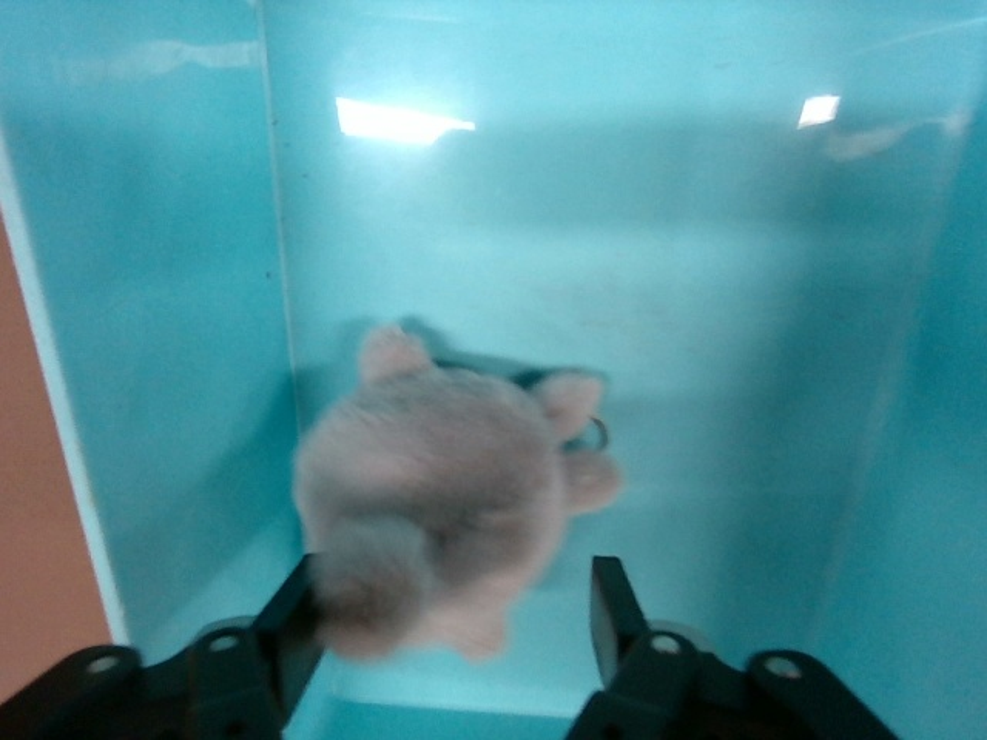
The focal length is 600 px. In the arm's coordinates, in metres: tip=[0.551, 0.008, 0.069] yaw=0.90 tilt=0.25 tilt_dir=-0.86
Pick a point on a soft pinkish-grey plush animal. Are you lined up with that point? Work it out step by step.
Soft pinkish-grey plush animal: pixel (440, 509)
Going straight down, the gripper lands at: (460, 602)
Gap right in the image ~ -0.006 m
Gap up in the image ~ 0.023 m
Image right, in the arm's axes = (cos(yaw), sin(yaw)) = (cos(0.90), sin(0.90)) = (0.622, 0.783)
Image up, in the arm's axes = (-sin(yaw), cos(yaw)) = (-0.783, 0.622)
Move = gap right * image right + gap up * image up = -0.006 * (0.622, 0.783) + 0.023 * (-0.783, 0.622) = (-0.022, 0.010) m
Goal = tip + move = (0.551, 0.008) + (-0.022, 0.010) = (0.529, 0.018) m
Length of the move = sqrt((-0.022)**2 + 0.010**2) = 0.024 m
Lined up (within 0.02 m)? 0.024 >= 0.02, so no
